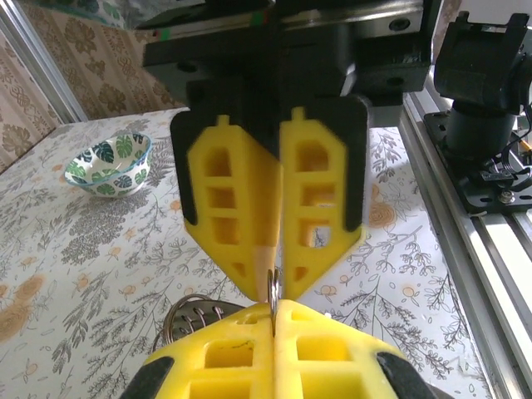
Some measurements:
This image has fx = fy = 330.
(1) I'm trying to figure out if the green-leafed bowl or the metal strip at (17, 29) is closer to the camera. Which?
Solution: green-leafed bowl
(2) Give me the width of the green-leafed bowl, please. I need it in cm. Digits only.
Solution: 12.0
